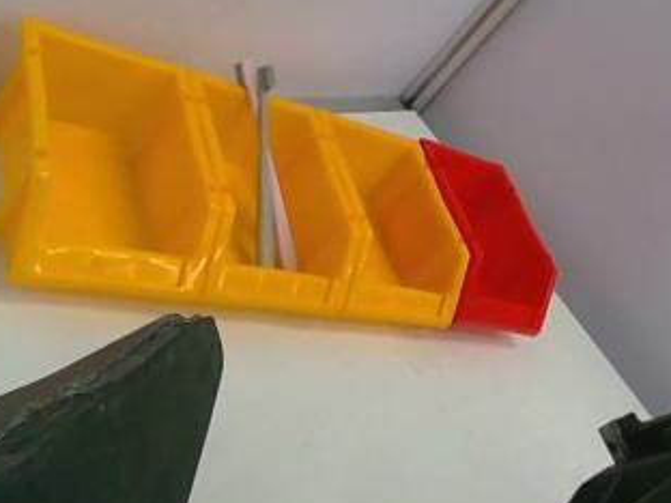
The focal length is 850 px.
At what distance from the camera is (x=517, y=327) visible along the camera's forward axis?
785mm

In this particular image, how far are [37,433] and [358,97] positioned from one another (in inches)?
35.87

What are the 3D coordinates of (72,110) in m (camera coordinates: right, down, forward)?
(-0.190, -0.103, 0.642)

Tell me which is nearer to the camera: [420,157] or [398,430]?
[398,430]

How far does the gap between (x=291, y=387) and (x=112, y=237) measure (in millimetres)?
163

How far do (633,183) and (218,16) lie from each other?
19.07 inches

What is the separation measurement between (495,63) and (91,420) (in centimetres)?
94.3

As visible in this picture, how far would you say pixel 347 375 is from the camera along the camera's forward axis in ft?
2.166

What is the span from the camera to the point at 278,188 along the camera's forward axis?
686 millimetres

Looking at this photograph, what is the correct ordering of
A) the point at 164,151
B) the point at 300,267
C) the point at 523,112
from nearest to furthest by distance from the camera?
the point at 164,151 → the point at 300,267 → the point at 523,112

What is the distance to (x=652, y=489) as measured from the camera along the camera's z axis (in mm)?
320

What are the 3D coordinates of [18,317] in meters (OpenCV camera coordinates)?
(-0.187, 0.039, 0.533)

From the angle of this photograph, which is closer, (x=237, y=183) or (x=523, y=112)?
(x=237, y=183)

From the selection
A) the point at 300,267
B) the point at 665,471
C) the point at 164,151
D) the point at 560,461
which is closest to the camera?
the point at 665,471

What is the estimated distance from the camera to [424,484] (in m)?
0.633

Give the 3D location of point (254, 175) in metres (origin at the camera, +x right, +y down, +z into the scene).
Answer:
(-0.066, -0.064, 0.719)

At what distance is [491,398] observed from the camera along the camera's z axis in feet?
2.439

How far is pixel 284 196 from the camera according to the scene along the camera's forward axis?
71.6 cm

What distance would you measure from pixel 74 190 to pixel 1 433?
54.2 cm

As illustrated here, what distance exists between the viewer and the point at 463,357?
76.0 cm

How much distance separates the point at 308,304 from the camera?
2.108 ft

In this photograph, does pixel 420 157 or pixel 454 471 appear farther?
pixel 420 157

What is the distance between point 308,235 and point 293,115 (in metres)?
0.104
